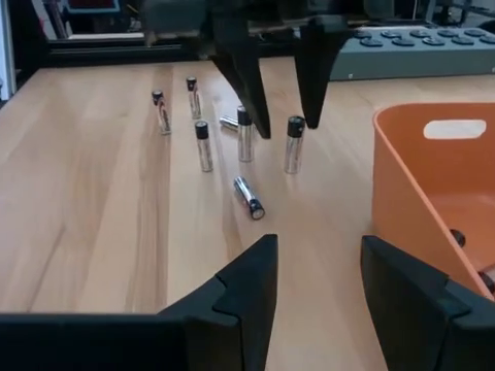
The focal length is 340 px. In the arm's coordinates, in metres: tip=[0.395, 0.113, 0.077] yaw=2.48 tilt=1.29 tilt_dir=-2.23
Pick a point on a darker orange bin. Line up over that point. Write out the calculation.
Darker orange bin: pixel (474, 206)
Spot straight below the gripper: (316, 369)
Error right in the image ≈ 0.130 m
Error up in the image ≈ 0.119 m
Image right, in the arm's axes = (cos(yaw), sin(yaw)) = (cos(2.48), sin(2.48)) = (-0.789, 0.614)
Image up, in the arm's axes = (-sin(yaw), cos(yaw)) = (-0.614, -0.789)
Move = error right × image right + error up × image up = 0.130 × (-0.789, 0.614) + 0.119 × (-0.614, -0.789) = (-0.176, -0.014) m
Target = tip + move = (0.395, 0.113) + (-0.176, -0.014) = (0.219, 0.099) m
Distance to move = √((-0.176)² + (-0.014)²) = 0.177 m
Lined up to begin with (within 0.02 m)? 0.177 ≥ 0.02, so no
